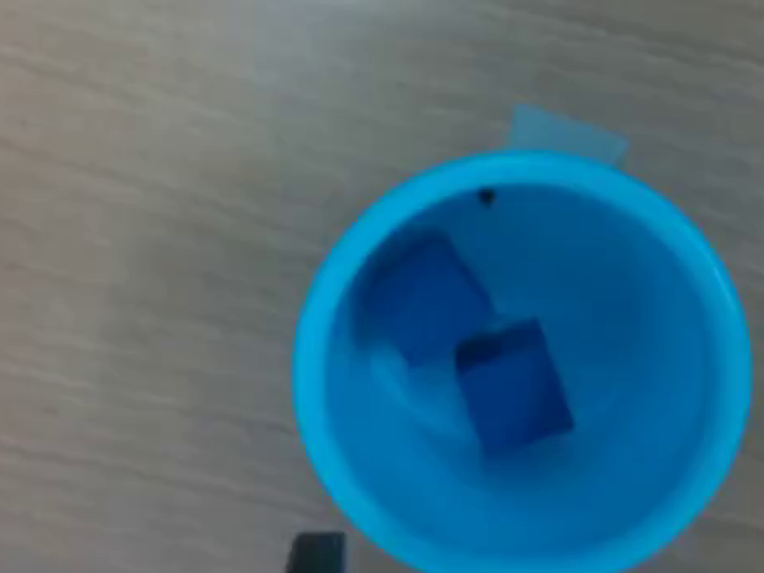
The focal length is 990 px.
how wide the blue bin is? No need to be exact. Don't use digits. ten centimetres
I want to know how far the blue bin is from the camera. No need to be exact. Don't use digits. twenty-two centimetres
